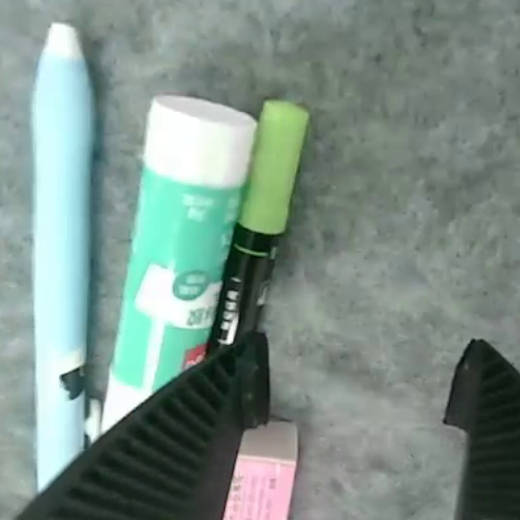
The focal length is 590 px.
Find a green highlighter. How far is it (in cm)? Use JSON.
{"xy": [263, 206], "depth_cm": 11.9}
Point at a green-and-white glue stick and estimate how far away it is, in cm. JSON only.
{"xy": [175, 246], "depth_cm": 11.4}
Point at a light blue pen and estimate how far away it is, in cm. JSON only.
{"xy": [61, 233], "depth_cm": 11.9}
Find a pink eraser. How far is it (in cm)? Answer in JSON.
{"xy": [254, 498], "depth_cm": 13.8}
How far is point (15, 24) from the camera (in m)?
0.115
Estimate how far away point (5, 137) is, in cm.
12.4
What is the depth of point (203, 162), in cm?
10.7
